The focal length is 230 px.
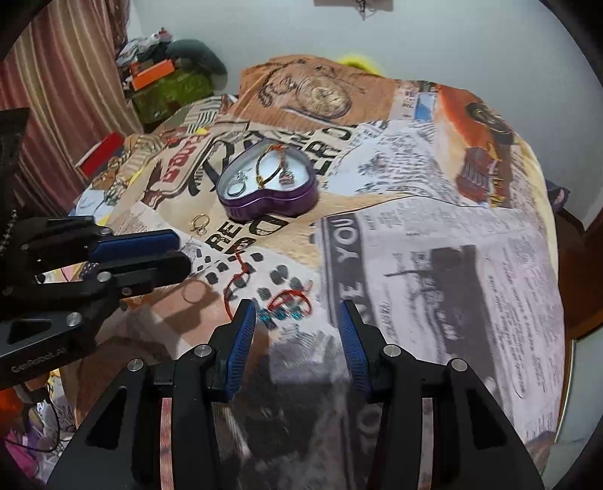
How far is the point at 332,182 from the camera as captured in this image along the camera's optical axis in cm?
24.5

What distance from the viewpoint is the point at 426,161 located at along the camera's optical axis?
0.239 meters

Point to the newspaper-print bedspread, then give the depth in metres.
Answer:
[433,245], 0.162 metres

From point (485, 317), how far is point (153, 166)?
1.523ft

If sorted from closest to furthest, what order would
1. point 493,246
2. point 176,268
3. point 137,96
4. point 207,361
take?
1. point 207,361
2. point 176,268
3. point 493,246
4. point 137,96

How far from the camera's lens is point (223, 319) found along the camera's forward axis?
13.7cm

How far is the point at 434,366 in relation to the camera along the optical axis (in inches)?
2.64

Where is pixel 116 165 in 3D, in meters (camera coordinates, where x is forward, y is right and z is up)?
(0.672, -0.695, 0.328)

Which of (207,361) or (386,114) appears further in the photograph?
(386,114)

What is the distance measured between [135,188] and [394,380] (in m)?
0.436

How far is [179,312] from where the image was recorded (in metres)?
0.140

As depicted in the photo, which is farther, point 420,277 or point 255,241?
point 255,241

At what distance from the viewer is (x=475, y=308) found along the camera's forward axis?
139mm

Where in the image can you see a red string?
[244,268]

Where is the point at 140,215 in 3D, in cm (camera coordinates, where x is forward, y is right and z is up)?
(24.9, -19.6, 4.3)

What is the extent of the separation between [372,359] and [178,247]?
12.3cm

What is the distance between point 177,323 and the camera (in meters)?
0.134

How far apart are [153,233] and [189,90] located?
162.7 cm

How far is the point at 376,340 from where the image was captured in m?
0.084
